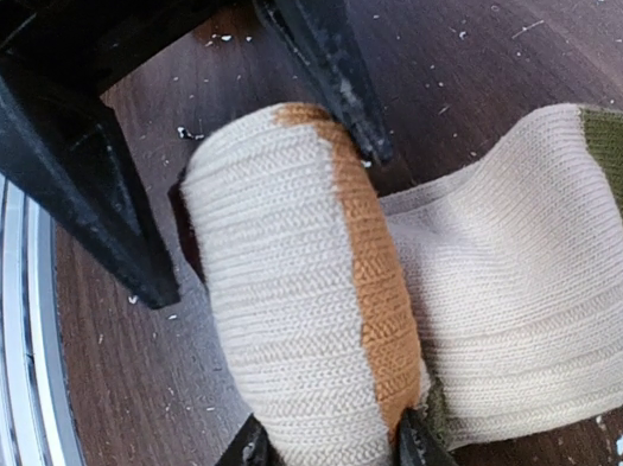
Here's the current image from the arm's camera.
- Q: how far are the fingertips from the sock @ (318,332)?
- I'd put it at 3.7 centimetres.
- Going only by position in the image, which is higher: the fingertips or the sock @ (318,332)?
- The sock @ (318,332) is higher in the image.
